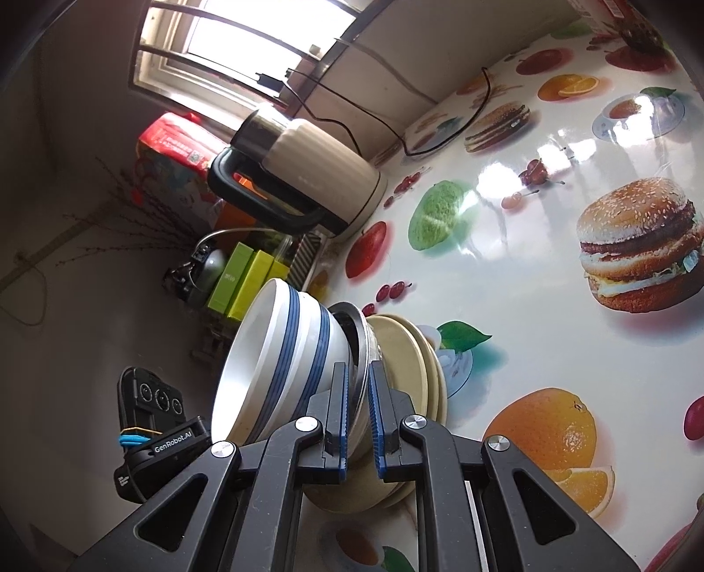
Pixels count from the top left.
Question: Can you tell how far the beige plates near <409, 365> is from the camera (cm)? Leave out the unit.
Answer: 15.3

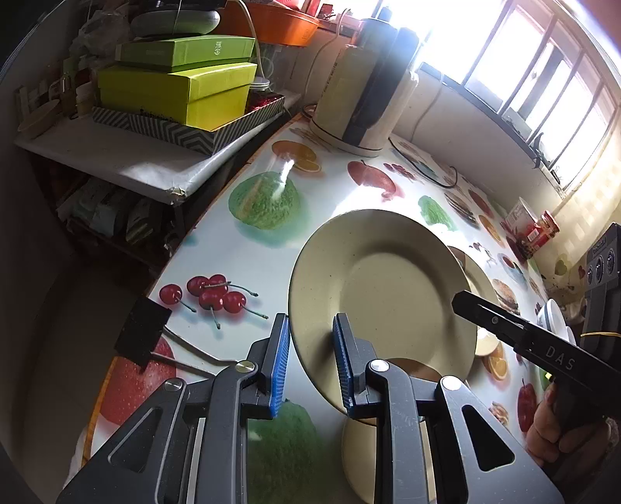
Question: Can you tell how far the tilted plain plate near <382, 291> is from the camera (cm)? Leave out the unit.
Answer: 14.8

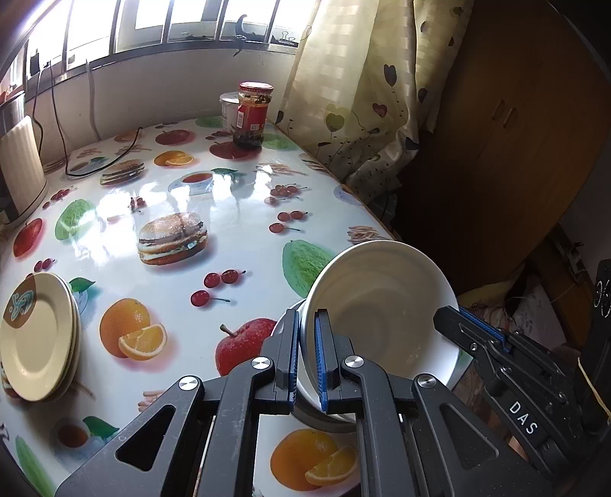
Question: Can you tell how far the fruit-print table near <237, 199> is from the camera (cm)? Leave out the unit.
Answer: 33.4

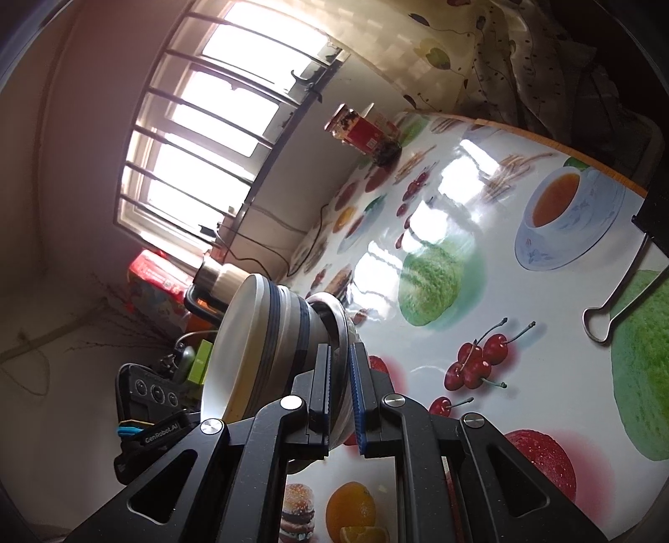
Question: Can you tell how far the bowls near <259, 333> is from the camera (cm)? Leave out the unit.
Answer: 11.3

